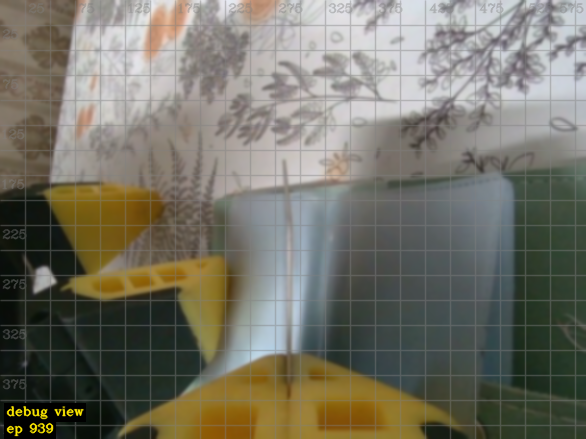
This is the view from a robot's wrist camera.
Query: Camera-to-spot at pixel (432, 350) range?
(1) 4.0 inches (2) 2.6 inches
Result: (1) 4.0 inches
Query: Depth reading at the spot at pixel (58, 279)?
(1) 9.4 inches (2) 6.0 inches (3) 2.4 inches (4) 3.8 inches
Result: (1) 9.4 inches
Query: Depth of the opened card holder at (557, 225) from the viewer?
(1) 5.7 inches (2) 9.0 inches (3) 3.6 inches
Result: (3) 3.6 inches
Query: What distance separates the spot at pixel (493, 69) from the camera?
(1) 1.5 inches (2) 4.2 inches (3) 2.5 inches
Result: (2) 4.2 inches
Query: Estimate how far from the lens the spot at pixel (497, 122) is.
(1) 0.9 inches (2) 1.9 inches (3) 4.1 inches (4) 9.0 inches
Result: (3) 4.1 inches
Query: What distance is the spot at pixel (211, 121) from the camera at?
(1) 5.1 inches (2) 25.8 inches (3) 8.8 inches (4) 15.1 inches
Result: (3) 8.8 inches
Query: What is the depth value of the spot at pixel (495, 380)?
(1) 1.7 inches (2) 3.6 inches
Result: (2) 3.6 inches
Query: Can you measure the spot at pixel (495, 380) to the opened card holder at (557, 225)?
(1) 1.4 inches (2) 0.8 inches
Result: (1) 1.4 inches
